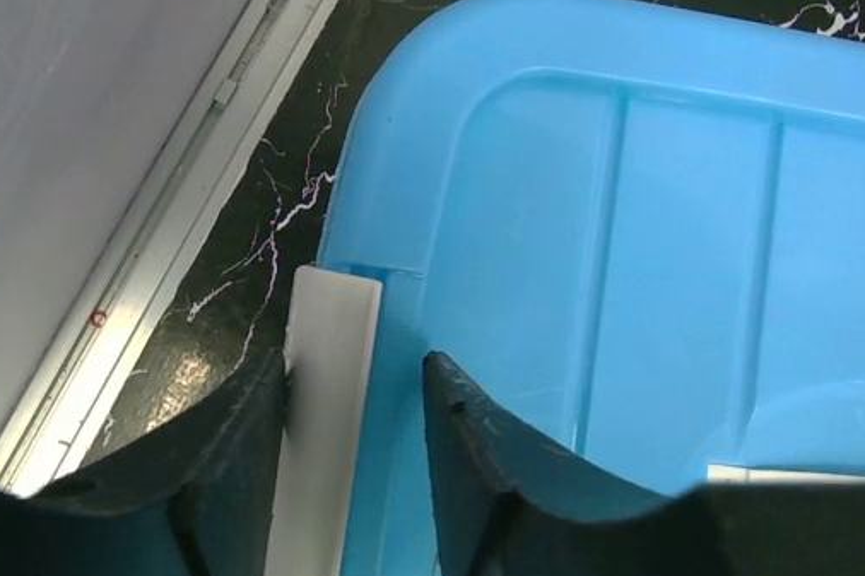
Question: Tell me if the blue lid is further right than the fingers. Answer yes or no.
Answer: yes

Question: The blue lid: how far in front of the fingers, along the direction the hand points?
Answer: 3.5 cm

